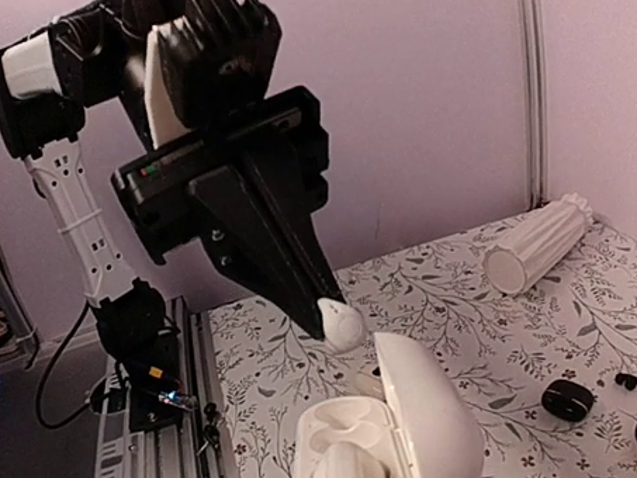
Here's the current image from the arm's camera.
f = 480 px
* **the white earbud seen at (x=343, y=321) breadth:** 0.6 in
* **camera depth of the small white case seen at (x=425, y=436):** 3.4 in
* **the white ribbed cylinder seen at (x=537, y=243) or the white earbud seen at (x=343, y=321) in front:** The white earbud
